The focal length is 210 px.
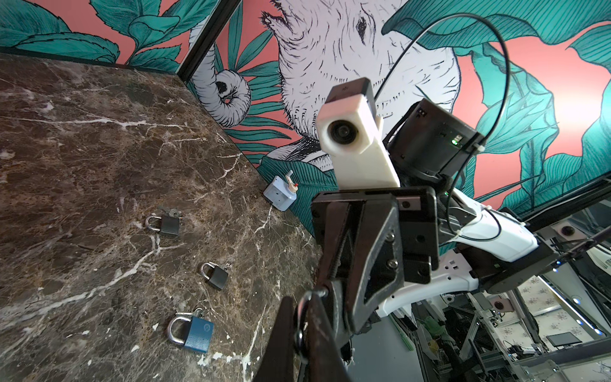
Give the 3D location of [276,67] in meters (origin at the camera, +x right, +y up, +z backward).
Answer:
(-0.070, 0.335, -0.660)

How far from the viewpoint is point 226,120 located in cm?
75.4

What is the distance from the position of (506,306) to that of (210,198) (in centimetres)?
58.9

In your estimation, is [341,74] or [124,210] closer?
[124,210]

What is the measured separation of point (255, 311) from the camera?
41.1cm

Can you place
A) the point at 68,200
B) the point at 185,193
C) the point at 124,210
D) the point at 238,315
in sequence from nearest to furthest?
the point at 68,200
the point at 124,210
the point at 238,315
the point at 185,193

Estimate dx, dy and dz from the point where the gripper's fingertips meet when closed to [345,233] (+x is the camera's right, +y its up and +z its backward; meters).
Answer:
(0.034, 0.017, -0.061)

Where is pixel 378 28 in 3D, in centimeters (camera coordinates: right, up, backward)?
(21.0, 38.3, -56.4)

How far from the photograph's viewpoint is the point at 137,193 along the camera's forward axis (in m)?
0.37

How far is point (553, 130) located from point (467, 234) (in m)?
0.52

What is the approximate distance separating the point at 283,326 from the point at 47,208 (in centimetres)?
37.2

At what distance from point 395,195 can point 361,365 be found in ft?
1.86

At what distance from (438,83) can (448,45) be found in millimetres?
83

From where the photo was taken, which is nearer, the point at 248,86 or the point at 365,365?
the point at 365,365

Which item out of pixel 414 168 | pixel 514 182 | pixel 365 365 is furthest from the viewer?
pixel 514 182

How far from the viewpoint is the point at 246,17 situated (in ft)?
2.09

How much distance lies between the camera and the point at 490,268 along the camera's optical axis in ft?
1.17

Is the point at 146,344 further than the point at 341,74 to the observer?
No

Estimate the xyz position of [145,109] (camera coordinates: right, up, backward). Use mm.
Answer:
(-350, 159, -489)

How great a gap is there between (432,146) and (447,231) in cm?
11.5

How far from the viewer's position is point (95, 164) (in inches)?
13.57

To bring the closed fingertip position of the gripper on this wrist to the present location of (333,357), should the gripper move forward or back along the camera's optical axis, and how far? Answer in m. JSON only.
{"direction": "back", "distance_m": 0.033}

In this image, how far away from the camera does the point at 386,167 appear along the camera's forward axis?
0.17 metres

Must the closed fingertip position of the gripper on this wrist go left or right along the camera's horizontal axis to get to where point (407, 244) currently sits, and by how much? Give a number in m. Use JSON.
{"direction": "right", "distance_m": 0.087}

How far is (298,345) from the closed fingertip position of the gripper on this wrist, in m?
0.02

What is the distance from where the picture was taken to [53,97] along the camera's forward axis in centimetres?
35.3

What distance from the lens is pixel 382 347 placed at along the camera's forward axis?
0.66 meters
